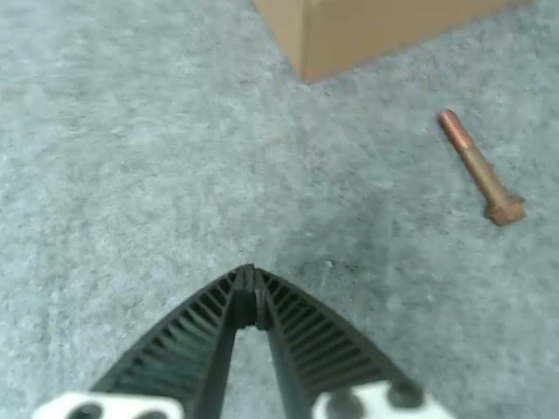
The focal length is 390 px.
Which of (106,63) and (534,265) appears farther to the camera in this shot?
(106,63)

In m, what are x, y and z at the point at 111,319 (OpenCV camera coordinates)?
(-0.086, 0.056, 0.203)

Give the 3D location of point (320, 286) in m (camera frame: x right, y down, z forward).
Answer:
(0.022, 0.041, 0.207)

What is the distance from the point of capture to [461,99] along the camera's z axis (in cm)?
24.5

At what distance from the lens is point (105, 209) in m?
0.222

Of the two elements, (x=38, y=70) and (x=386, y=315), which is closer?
(x=386, y=315)

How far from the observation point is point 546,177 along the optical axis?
0.742ft

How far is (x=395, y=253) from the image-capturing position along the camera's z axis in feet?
0.697

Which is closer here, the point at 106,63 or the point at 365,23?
the point at 365,23

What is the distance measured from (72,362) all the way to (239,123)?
15.7cm

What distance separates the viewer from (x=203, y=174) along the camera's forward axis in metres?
0.229

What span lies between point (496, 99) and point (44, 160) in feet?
0.905

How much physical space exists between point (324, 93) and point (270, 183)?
0.070 metres

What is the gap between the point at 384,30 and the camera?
0.769 ft

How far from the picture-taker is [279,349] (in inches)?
3.64

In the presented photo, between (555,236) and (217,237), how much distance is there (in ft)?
0.605

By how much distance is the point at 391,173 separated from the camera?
0.228 meters
